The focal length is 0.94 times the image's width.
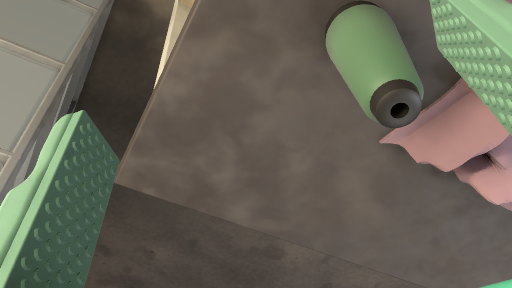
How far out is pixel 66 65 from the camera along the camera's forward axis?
2.295ft

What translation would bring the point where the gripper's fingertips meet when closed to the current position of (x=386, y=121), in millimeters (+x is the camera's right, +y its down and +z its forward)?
(84, 5, 167)

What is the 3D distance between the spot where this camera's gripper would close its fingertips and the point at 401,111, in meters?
0.195

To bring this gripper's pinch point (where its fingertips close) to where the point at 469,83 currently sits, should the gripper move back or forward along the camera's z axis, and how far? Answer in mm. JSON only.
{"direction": "back", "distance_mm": 24}

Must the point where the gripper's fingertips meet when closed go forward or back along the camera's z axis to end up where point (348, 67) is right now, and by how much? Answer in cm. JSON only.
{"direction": "forward", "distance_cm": 20.0}

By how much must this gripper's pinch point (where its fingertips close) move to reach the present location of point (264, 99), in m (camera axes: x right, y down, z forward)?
(0.007, -0.022, 0.299)

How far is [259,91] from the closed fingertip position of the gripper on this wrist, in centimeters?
29.5

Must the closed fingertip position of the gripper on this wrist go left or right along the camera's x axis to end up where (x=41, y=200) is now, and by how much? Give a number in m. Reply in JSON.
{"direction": "left", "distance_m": 0.051}

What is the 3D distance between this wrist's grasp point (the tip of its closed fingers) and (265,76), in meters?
0.288

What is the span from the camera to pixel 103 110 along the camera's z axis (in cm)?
125.8

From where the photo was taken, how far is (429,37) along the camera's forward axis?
1.365ft

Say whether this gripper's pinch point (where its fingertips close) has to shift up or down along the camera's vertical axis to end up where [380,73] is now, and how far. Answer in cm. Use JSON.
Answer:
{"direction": "up", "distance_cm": 2.6}

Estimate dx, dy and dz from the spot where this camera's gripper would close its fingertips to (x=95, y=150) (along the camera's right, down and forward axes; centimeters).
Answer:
(-4.9, 2.1, 0.1)

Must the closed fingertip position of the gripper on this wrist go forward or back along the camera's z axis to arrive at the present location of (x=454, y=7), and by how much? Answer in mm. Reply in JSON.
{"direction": "back", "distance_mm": 30}

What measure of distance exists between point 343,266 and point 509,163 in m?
1.279

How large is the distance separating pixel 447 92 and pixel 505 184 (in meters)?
0.109

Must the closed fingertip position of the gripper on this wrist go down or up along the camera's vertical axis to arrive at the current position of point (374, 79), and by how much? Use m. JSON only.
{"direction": "up", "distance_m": 0.022}

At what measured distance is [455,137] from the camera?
44.9cm

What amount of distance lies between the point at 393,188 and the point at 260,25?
23.5 cm

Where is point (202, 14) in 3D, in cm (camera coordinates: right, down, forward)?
(-4.4, -10.5, 39.4)
